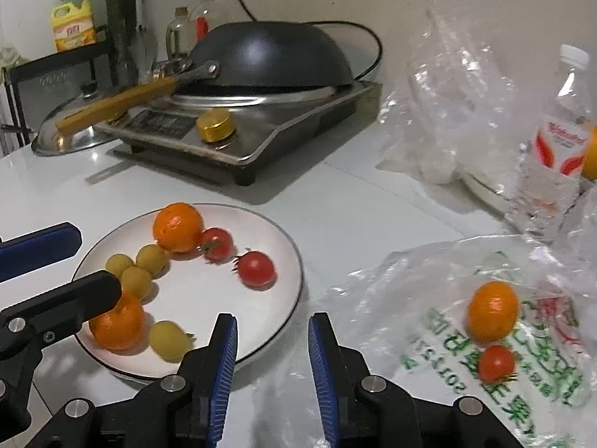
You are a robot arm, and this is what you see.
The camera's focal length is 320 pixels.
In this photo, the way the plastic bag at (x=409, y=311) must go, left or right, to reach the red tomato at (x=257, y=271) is left.
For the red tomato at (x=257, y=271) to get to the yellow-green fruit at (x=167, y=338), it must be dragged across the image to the left.
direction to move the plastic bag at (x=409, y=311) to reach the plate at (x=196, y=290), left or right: left
